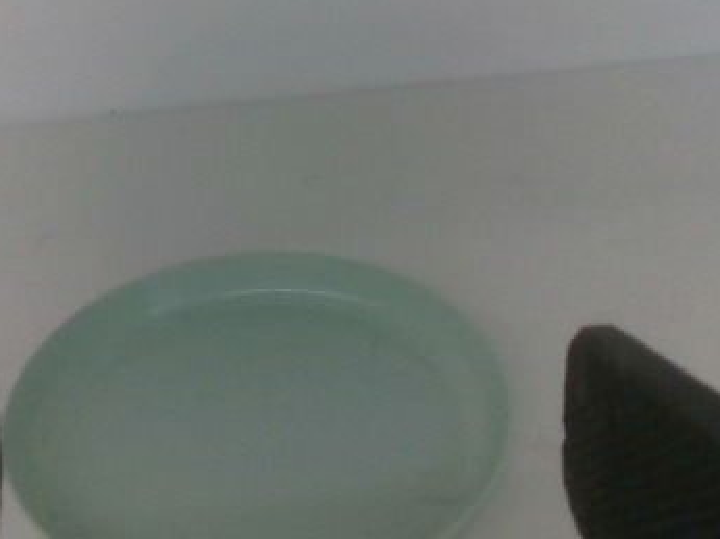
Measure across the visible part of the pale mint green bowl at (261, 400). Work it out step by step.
True size: about 18.5 cm
Edge pixels: (13, 395), (504, 395)
Size in pixels = 504 - 13 = 491 px
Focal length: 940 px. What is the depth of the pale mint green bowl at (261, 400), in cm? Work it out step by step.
Distance = focal length * true size / size in pixels = 940 * 18.5 / 491 = 35.4 cm
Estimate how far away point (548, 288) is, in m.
0.44
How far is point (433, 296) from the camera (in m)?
0.41
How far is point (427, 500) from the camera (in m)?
0.32
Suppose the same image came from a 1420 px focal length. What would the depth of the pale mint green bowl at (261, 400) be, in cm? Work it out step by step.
Distance = focal length * true size / size in pixels = 1420 * 18.5 / 491 = 53.5 cm
